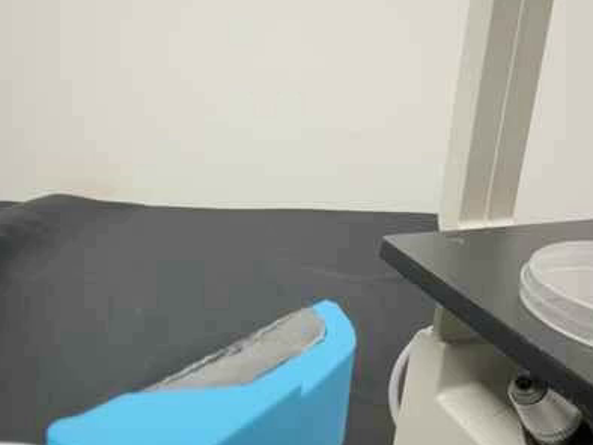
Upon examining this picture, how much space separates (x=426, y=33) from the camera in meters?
1.006

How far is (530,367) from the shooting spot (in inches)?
9.71

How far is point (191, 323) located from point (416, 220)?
1.600 feet

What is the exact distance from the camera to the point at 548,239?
1.175 feet

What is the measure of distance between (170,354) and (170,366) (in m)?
0.022

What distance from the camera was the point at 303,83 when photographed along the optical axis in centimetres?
102.6

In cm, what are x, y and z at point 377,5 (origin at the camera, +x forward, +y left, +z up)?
(99.2, -11.8, 32.2)

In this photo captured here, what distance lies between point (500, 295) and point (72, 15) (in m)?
0.900

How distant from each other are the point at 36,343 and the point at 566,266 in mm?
506

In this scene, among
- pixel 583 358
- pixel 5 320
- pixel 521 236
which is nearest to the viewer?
pixel 583 358

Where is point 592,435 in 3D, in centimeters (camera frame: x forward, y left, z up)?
(28.4, -12.3, -8.9)

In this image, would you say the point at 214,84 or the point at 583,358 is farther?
the point at 214,84

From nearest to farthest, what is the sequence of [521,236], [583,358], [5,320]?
1. [583,358]
2. [521,236]
3. [5,320]

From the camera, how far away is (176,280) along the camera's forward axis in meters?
0.781

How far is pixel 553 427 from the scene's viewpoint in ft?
0.914

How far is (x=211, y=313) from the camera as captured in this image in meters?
0.702

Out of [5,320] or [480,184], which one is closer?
[480,184]

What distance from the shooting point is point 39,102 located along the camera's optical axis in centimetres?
103.7

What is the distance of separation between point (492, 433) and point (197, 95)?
80.8 centimetres

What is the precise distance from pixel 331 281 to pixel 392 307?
0.092m

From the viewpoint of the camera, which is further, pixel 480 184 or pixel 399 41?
pixel 399 41

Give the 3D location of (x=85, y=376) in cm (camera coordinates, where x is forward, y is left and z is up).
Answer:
(57.3, 18.9, -13.8)

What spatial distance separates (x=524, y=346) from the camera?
9.81 inches
